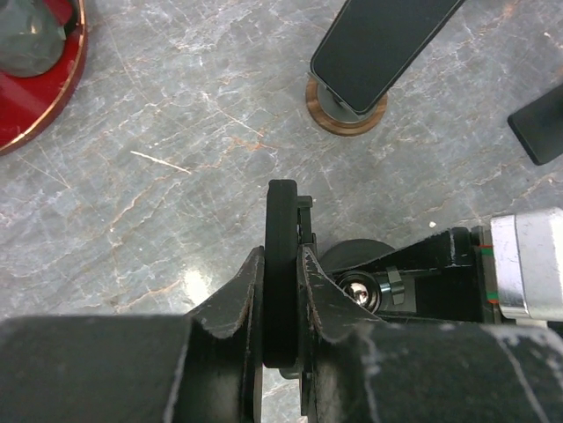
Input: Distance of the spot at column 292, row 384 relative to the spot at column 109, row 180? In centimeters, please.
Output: 29.0
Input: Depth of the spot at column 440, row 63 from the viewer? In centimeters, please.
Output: 41.0
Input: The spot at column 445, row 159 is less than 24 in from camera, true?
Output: Yes.
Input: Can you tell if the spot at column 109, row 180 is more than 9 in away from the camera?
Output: Yes.
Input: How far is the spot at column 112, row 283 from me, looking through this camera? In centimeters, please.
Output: 35.5
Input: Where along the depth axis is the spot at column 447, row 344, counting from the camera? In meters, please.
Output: 0.033
